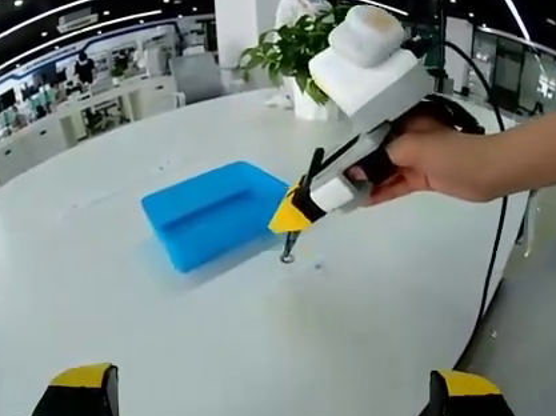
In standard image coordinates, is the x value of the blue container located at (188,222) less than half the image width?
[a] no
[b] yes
[b] yes

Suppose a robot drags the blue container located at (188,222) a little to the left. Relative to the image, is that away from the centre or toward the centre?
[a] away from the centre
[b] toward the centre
[a] away from the centre

